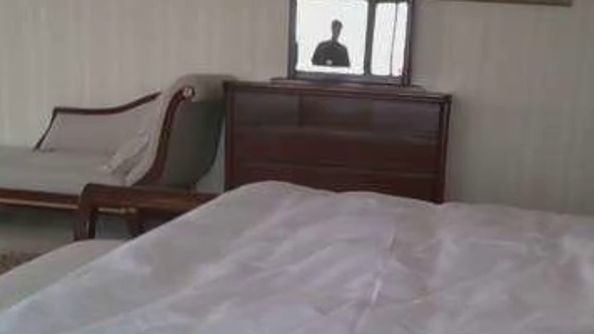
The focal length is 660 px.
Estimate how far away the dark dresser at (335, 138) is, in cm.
340.3
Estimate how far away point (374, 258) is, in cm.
121.8
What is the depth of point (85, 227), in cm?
194.3
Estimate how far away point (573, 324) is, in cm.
97.3
